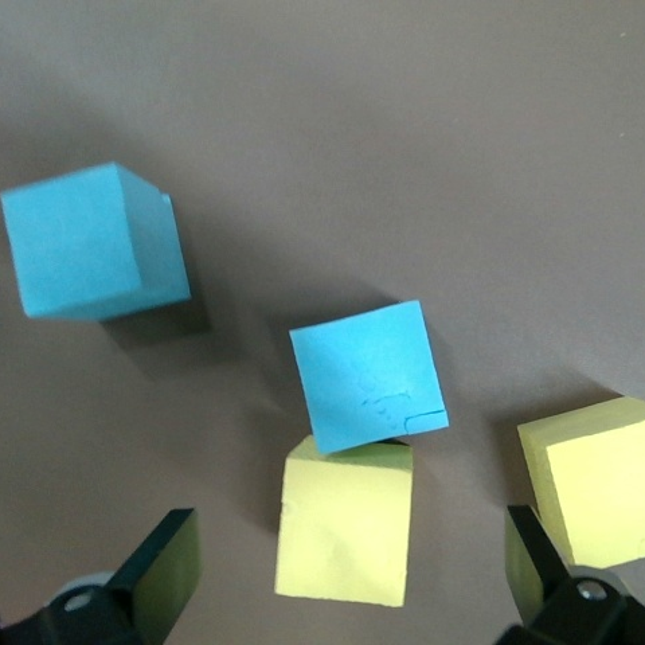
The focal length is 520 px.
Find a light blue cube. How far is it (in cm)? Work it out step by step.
Location: (364, 374)
Endpoints: (304, 393), (433, 362)
Apparent span = √((433 − 304)² + (393 − 362)²) = 133 px
Real span ≈ 6.1 cm
Depth = focal length × real span ÷ apparent span = 520 × 6.1 ÷ 133 = 23.8 cm
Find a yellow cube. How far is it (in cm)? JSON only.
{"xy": [346, 522], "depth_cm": 23.5}
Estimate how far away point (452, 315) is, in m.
0.295
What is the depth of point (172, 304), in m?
0.303
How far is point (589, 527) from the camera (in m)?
0.232
